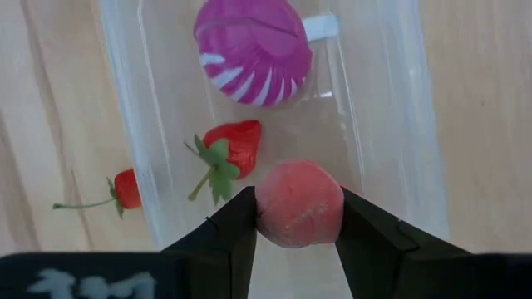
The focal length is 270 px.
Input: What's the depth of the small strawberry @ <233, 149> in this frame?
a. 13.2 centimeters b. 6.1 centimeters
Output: a
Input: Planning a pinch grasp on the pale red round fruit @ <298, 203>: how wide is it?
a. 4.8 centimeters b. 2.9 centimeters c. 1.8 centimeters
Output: b
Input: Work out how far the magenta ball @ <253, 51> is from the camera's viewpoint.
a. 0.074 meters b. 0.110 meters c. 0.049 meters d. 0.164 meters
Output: b
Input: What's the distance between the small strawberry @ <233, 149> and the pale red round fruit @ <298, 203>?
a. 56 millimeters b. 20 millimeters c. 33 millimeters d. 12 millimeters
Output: a
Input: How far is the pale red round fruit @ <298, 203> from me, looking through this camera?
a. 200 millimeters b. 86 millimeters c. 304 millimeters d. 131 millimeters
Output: b
